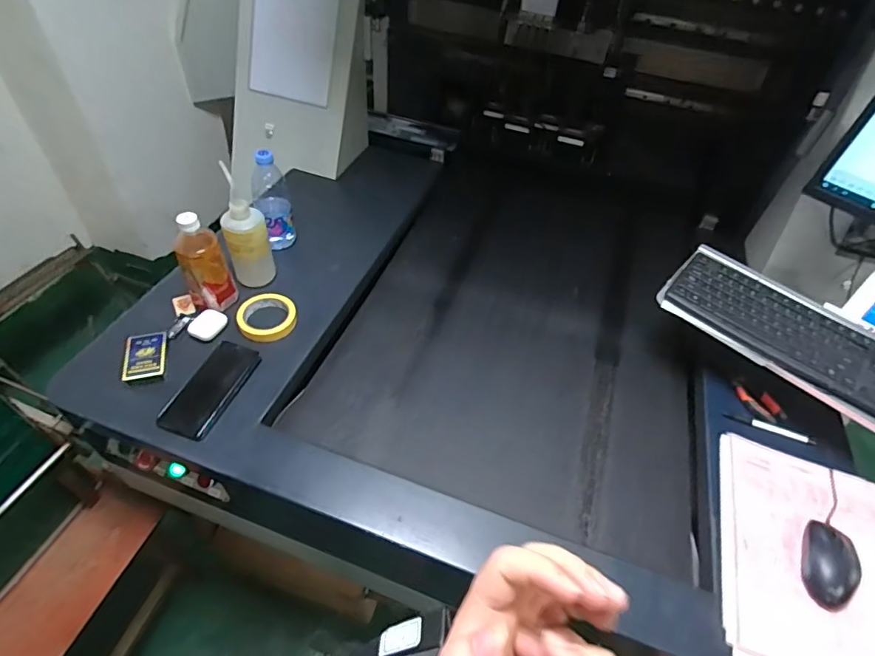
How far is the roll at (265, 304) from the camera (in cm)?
84.2
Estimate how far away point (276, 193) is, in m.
0.895
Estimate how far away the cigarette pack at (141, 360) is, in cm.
75.1
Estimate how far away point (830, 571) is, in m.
0.606
